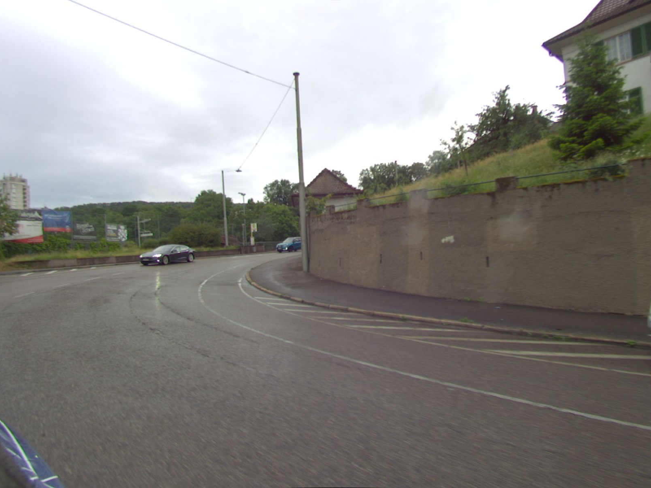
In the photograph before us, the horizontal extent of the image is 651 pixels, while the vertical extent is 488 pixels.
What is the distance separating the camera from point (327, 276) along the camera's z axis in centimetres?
1826

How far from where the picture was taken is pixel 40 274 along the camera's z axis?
27232 mm

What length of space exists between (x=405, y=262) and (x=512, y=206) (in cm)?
392

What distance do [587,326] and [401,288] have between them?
5.97m

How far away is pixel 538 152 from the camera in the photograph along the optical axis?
17578mm

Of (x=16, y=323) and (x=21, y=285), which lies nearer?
(x=16, y=323)

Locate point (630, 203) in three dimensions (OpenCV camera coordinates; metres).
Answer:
(6.87, -0.88, 8.94)

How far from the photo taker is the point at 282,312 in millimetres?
11854

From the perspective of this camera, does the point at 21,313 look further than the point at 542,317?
Yes

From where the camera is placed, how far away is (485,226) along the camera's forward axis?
11.3m

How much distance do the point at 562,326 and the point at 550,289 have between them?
1.72 metres

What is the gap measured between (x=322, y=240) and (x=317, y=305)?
6683 millimetres

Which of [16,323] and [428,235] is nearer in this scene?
[16,323]

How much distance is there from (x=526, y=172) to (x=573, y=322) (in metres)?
7.95

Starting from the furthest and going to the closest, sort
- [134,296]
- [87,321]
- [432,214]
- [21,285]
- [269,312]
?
1. [21,285]
2. [134,296]
3. [432,214]
4. [269,312]
5. [87,321]

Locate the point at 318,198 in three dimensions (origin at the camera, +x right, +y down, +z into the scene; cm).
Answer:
(-41, -264, 2431)

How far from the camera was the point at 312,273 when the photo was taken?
68.1ft

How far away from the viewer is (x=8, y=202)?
34.0 metres

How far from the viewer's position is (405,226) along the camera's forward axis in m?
13.6

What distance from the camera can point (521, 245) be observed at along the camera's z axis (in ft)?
34.5

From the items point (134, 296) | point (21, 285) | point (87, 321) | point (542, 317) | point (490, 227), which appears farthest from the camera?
point (21, 285)

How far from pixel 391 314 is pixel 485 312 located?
2381 mm

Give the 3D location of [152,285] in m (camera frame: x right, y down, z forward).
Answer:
(-8.84, 2.05, 21.05)
